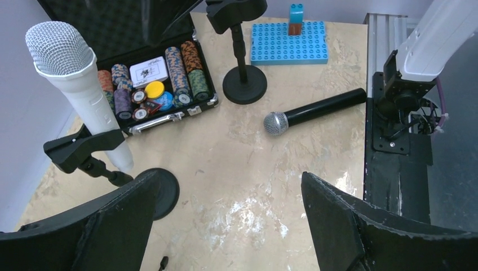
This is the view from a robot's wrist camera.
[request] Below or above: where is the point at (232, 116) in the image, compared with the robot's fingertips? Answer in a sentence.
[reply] The point at (232, 116) appears above the robot's fingertips in the image.
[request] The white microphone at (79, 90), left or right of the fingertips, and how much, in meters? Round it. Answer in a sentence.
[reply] The left-right offset of the white microphone at (79, 90) with respect to the end effector is 0.15 meters left.
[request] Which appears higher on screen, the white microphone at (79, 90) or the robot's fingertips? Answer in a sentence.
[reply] In the 2D image, the white microphone at (79, 90) appears higher than the robot's fingertips.
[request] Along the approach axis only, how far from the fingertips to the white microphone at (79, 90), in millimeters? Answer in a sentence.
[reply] Measured along the approach axis, the fingertips are short of the white microphone at (79, 90) by 112 millimeters.
